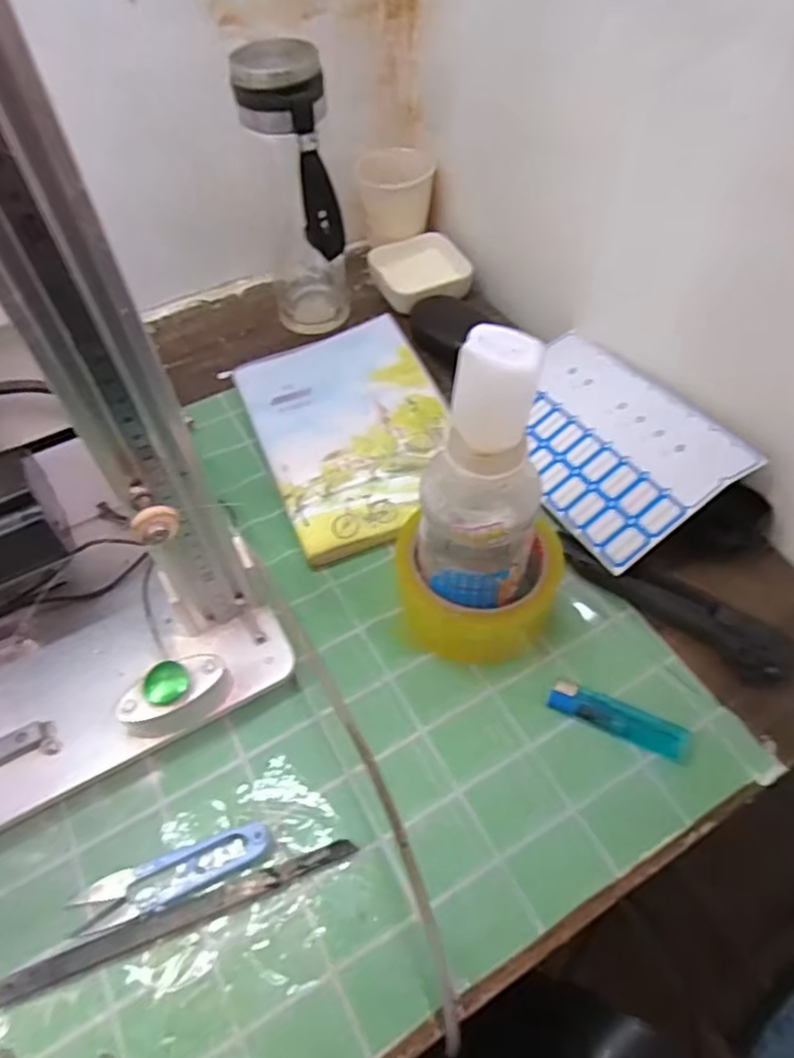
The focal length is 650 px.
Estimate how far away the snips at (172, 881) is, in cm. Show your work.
Opposite edges: (71, 907), (271, 831)
Physical size ~ 11.0 cm
Apparent size = sqrt((271 - 71)**2 + (907 - 831)**2) = 214 px
Depth = focal length * physical size / apparent size = 650 * 11.0 / 214 = 33.4 cm
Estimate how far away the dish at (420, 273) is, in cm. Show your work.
Opposite edges: (376, 286), (467, 257)
Physical size ~ 8.9 cm
Apparent size = sqrt((467 - 376)**2 + (286 - 257)**2) = 96 px
Depth = focal length * physical size / apparent size = 650 * 8.9 / 96 = 60.3 cm
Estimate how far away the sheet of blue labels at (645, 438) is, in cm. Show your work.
Opposite edges: (546, 347), (709, 503)
Physical size ~ 16.1 cm
Apparent size = sqrt((709 - 546)**2 + (503 - 347)**2) = 226 px
Depth = focal length * physical size / apparent size = 650 * 16.1 / 226 = 46.3 cm
